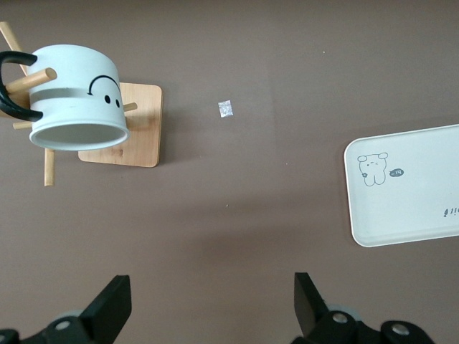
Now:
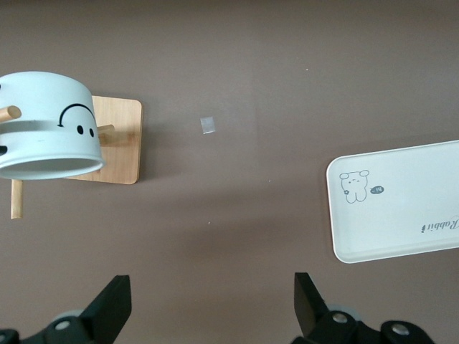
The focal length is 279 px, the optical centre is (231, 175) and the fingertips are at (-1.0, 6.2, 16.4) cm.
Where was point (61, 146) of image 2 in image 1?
[90, 112]
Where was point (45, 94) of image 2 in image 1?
[77, 64]
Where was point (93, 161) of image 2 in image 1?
[119, 131]
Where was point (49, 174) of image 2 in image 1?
[78, 146]
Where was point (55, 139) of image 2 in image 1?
[85, 106]
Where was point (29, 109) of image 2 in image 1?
[62, 77]
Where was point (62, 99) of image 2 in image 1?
[91, 70]
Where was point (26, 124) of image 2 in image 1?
[60, 91]
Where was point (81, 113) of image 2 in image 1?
[108, 84]
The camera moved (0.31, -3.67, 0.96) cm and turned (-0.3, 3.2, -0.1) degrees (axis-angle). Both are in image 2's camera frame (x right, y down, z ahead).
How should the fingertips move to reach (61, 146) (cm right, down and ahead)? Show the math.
Same point in image 1: (90, 112)
Lens distortion: small
Corrected for the turn = (90, 112) rotated by (0.3, -3.2, 0.1) degrees = (70, 108)
Disparity in y = 108 − 146 = -38 px
Pixels from centre = 108 − 175 = -67 px
Depth = (focal length × move down − pixels from centre × move ahead) ÷ disparity = (279 × (-3.67) − (-67) × 0.96) ÷ (-38) = (-1023.93 − (-64.32)) ÷ (-38) = -959.61 ÷ (-38) = 25.3 cm
Right of the camera ≈ -15.7 cm
Down from the camera ≈ -2.6 cm
From the fingertips = (right, down, depth) − fingertips = (-15.7, -2.6, 25.3) − (-1.0, 6.2, 16.4) = (-14.7, -8.8, 8.9) cm
Between the fingers? no
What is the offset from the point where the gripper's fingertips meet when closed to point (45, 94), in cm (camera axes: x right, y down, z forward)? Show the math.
Same point in image 1: (77, 64)
Lens distortion: small
Corrected for the turn = (77, 64) rotated by (0.3, -3.2, 0.1) degrees = (56, 58)
Disparity in y = 58 − 94 = -36 px
Pixels from centre = 58 − 175 = -117 px
Depth = (focal length × move down − pixels from centre × move ahead) ÷ disparity = (279 × (-3.67) − (-117) × 0.96) ÷ (-36) = (-1023.93 − (-112.32)) ÷ (-36) = -911.61 ÷ (-36) = 25.3 cm
Right of the camera ≈ -17.1 cm
Down from the camera ≈ -7.4 cm
From the fingertips = (right, down, depth) − fingertips = (-17.1, -7.4, 25.3) − (-1.0, 6.2, 16.4) = (-16.1, -13.6, 8.9) cm
Between the fingers? no
